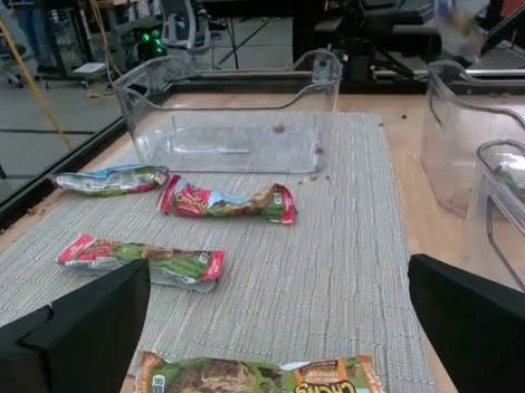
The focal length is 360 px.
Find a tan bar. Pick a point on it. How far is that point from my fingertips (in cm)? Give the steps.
Where the fingertips would meet: at (276, 267), depth ~ 11.0 cm
Tan bar: at (251, 379), depth ~ 19.8 cm
Forward = object depth - fingertip depth = 19.8 - 11.0 = 8.8 cm
Right of the fingertips ~ -0.5 cm
Down from the fingertips ~ 7.7 cm
Straight-line distance = sqrt(forward**2 + right**2 + down**2) = sqrt(8.8**2 + (-0.5)**2 + 7.7**2) = 11.7 cm
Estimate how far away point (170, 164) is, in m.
0.465
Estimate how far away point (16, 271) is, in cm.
31.0
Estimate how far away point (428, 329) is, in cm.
9.7
